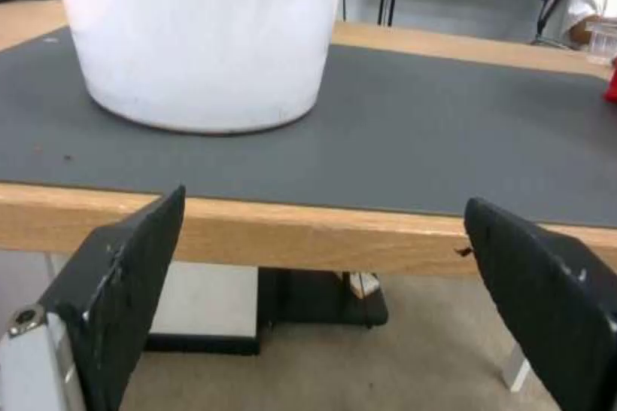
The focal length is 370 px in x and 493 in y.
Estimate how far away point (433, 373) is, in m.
1.134
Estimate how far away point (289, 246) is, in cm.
19.5
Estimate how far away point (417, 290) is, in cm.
144.5
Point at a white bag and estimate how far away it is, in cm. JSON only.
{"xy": [202, 34], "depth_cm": 21.7}
